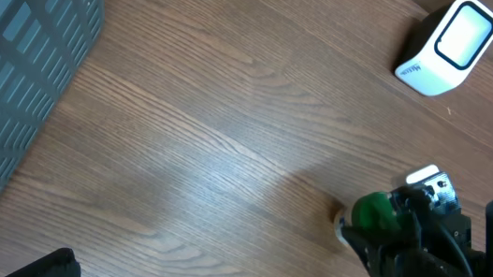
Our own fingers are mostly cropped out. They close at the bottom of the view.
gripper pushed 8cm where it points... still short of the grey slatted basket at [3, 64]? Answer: Yes
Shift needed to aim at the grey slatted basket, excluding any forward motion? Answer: 14.7cm left / 4.1cm up
